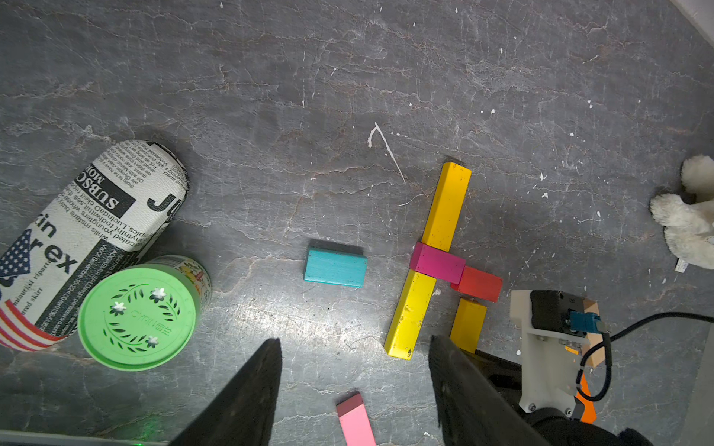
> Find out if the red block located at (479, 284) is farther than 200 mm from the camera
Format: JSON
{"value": true}
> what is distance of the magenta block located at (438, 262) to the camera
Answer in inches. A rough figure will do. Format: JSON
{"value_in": 11}
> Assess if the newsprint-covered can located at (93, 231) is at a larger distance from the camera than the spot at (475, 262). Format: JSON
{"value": false}
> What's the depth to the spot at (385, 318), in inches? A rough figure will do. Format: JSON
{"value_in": 11}
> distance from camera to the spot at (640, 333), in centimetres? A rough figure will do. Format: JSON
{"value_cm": 41}
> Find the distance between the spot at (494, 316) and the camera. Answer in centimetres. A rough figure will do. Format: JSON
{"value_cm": 32}
